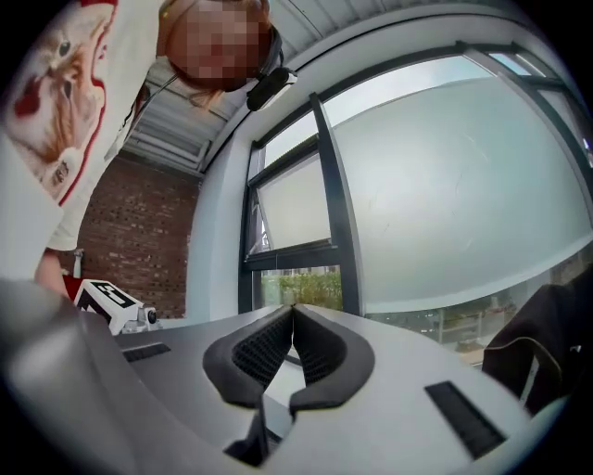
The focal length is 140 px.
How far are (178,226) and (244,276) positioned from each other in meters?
1.422

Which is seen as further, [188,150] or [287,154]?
[188,150]

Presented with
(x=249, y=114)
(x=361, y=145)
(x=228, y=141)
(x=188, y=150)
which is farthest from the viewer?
(x=188, y=150)

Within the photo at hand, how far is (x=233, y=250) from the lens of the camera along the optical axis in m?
1.143

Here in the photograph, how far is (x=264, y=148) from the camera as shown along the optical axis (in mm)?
1498

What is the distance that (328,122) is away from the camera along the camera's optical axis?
35.42 inches

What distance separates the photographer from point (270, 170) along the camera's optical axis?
1.183 meters

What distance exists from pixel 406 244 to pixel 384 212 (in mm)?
183

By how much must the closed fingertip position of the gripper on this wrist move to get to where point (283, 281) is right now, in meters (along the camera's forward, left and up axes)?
(0.870, 0.047, -0.265)

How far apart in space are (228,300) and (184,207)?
1643mm

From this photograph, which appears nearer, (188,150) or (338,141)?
(338,141)

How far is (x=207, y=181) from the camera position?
170.5 centimetres

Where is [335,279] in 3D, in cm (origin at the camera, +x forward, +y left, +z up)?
(71.6, -23.8, -22.8)

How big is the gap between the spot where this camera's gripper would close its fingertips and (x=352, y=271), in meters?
0.592

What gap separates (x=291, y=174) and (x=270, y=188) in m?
0.260

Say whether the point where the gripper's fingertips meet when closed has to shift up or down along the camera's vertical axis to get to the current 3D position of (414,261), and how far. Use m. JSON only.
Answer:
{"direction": "down", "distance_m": 0.051}

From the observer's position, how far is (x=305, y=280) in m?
0.855

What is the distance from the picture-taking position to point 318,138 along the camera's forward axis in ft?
2.990

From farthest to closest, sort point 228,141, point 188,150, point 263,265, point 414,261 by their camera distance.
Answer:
point 188,150 > point 228,141 > point 263,265 > point 414,261

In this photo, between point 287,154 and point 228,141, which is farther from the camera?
point 228,141

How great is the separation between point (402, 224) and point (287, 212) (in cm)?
75.1

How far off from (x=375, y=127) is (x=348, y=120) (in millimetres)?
237

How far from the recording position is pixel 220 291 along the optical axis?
0.990 m

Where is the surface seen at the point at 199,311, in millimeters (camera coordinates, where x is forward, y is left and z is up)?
(1078, 855, -689)

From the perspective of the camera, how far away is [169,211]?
159.9 cm

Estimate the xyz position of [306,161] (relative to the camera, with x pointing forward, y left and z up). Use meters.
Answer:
(1.000, -0.113, 0.581)

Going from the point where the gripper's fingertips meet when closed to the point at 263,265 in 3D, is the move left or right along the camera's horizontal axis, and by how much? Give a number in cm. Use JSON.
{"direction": "left", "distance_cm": 20.2}
